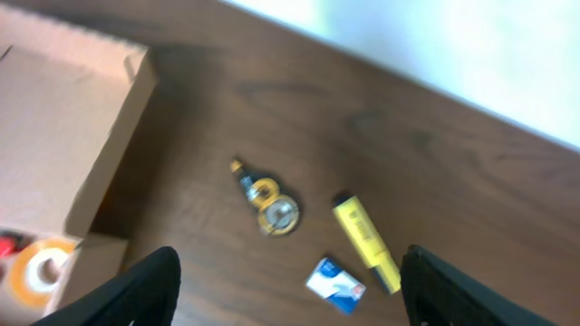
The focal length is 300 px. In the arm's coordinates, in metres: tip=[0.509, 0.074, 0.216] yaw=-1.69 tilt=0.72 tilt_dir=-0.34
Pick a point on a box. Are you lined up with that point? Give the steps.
Box: at (331, 282)
Where the gripper would land if it went straight down: (247, 252)
Offset right in the image ≈ 0.084 m
Offset up in the image ≈ -0.029 m
Image right, in the arm's axes = (cos(yaw), sin(yaw)) = (cos(-1.69), sin(-1.69)) = (-0.119, -0.993)
Image up, in the arm's axes = (-sin(yaw), cos(yaw)) = (0.993, -0.119)
Move = offset right × image right + offset up × image up = 0.084 × (-0.119, -0.993) + (-0.029) × (0.993, -0.119) = (-0.039, -0.080) m
Goal = tip + move = (0.509, 0.074) + (-0.039, -0.080) = (0.470, -0.006) m
Length of the move = √((-0.039)² + (-0.080)²) = 0.089 m
Lined up (within 0.02 m)? 0.089 ≥ 0.02, so no
